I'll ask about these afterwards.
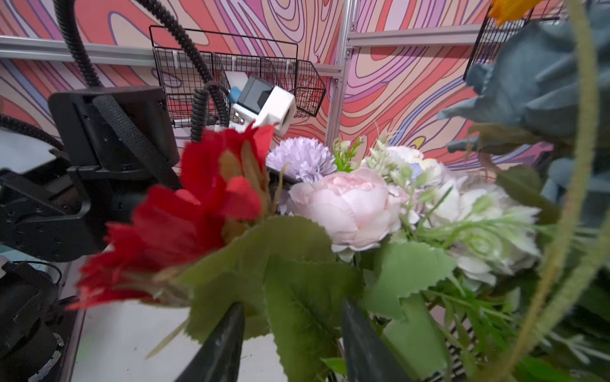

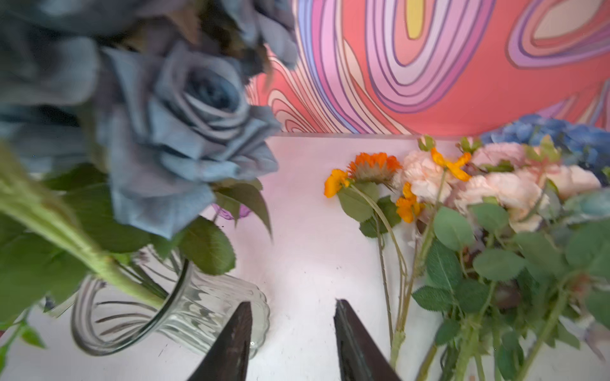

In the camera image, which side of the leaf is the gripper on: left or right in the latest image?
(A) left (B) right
B

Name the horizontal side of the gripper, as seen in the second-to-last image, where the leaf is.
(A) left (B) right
B

